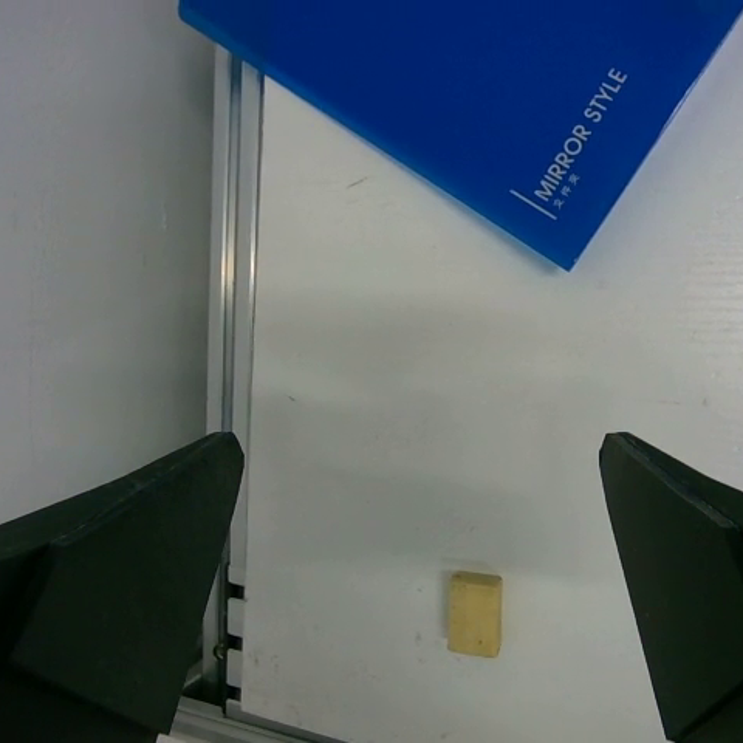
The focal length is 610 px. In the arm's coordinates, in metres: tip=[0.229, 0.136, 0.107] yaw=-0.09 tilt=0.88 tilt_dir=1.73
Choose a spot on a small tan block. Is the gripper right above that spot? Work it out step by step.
Small tan block: pixel (477, 595)
Spot straight below the gripper: (505, 407)
Error right in the picture ≈ -0.011 m
Error up in the picture ≈ -0.079 m
Picture right, in the arm's axes = (cos(yaw), sin(yaw)) = (cos(-0.09), sin(-0.09)) = (0.996, -0.090)
Picture up, in the arm's axes = (-sin(yaw), cos(yaw)) = (0.090, 0.996)
Move = error right * picture right + error up * picture up = -0.011 * (0.996, -0.090) + (-0.079) * (0.090, 0.996) = (-0.018, -0.078) m
New position = tip + move = (0.229, 0.136) + (-0.018, -0.078) = (0.211, 0.058) m
Distance to move = sqrt((-0.018)^2 + (-0.078)^2) = 0.080 m
Lined up (within 0.02 m)? 0.080 >= 0.02, so no
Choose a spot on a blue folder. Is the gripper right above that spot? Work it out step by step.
Blue folder: pixel (528, 107)
Spot straight below the gripper: (505, 407)
Error right in the picture ≈ 0.013 m
Error up in the picture ≈ 0.117 m
Picture right, in the arm's axes = (cos(yaw), sin(yaw)) = (cos(-0.09), sin(-0.09)) = (0.996, -0.090)
Picture up, in the arm's axes = (-sin(yaw), cos(yaw)) = (0.090, 0.996)
Move = error right * picture right + error up * picture up = 0.013 * (0.996, -0.090) + 0.117 * (0.090, 0.996) = (0.023, 0.115) m
New position = tip + move = (0.229, 0.136) + (0.023, 0.115) = (0.252, 0.251) m
Distance to move = sqrt(0.023^2 + 0.115^2) = 0.117 m
Lined up (within 0.02 m)? 0.117 >= 0.02, so no
